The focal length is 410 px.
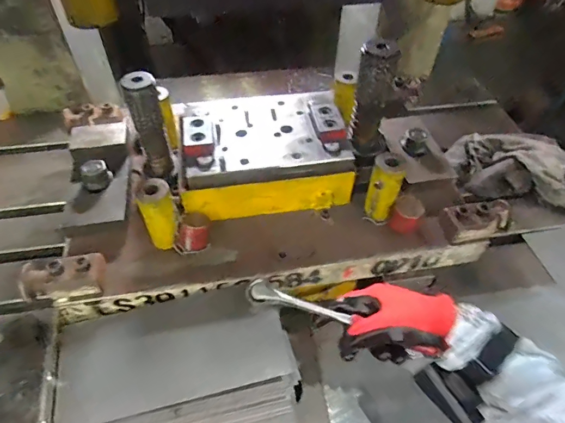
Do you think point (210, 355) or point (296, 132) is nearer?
point (210, 355)

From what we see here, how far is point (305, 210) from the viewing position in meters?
0.595

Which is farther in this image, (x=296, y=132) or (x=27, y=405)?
(x=296, y=132)

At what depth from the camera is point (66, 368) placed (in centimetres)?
46.2

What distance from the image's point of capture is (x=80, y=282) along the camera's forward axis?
1.584ft

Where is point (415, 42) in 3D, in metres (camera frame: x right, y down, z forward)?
(0.325, -0.415, 1.005)

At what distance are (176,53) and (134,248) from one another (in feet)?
5.341

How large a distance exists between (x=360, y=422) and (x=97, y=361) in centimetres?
33.7

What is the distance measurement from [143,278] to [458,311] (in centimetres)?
37.6

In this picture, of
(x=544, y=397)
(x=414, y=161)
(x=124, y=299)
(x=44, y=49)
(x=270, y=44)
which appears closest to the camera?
(x=544, y=397)

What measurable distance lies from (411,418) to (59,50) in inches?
36.96

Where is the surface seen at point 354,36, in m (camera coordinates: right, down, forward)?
(0.195, -0.474, 1.105)

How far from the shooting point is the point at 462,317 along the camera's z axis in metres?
0.399

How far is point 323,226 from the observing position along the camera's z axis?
22.84 inches

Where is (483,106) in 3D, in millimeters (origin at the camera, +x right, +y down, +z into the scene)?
(510, -266, 1038)

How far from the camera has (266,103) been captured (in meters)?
0.624

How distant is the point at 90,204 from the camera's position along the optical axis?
1.901ft

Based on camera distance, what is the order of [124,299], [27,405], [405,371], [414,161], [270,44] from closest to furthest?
[27,405], [124,299], [405,371], [414,161], [270,44]

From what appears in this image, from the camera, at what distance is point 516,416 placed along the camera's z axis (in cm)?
36.1

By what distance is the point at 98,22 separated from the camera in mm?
320

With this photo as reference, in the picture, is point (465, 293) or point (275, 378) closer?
point (275, 378)

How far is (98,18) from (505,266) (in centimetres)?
66.4

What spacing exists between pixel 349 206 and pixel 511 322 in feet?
1.045
